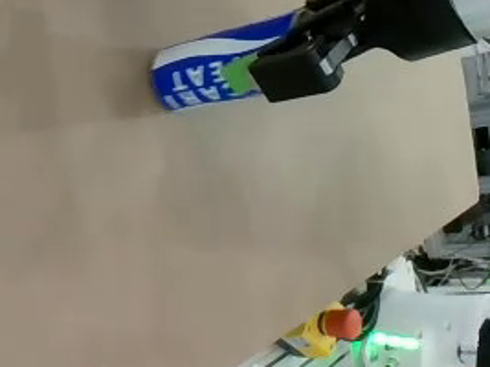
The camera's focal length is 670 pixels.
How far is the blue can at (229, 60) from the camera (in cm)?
48.1
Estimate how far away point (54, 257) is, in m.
0.413
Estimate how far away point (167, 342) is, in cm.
48.3
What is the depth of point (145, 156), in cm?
49.1
